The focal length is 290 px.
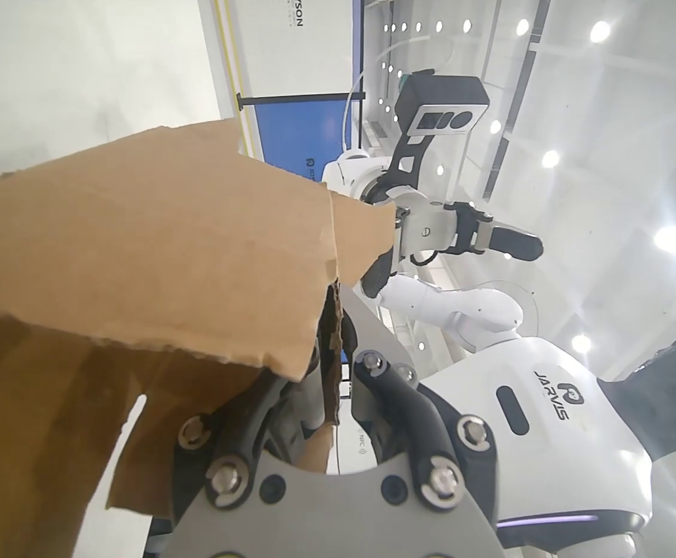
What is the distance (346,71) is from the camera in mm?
2498

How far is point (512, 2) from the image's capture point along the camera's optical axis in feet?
13.047

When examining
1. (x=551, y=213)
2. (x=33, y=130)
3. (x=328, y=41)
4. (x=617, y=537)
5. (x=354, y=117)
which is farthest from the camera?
(x=551, y=213)

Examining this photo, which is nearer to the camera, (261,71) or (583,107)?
(261,71)

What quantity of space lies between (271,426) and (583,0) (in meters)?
5.627

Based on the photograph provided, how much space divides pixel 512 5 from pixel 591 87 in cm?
185.8

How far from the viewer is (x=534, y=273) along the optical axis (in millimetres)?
4464

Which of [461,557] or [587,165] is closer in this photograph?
[461,557]

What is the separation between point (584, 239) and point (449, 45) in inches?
171.40

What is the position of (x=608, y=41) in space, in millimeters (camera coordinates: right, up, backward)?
(3216, 2836, -3078)

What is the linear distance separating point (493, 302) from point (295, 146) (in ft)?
9.375

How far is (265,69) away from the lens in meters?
2.476

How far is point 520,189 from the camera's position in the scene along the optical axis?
15.246ft

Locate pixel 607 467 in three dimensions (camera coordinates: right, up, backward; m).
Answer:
(0.327, -0.227, -0.309)

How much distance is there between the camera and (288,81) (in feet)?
8.342

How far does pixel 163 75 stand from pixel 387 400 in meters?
0.443

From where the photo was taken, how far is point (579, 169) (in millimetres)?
3730

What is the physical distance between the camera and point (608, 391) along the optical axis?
406mm

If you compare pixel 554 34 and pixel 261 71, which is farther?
pixel 554 34

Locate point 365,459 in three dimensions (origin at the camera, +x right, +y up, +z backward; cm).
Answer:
(4.0, -26.3, -40.2)

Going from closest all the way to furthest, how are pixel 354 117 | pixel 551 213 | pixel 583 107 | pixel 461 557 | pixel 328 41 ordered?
pixel 461 557 < pixel 328 41 < pixel 354 117 < pixel 583 107 < pixel 551 213

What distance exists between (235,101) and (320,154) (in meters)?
0.910

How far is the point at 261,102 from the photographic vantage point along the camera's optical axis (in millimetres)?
2645
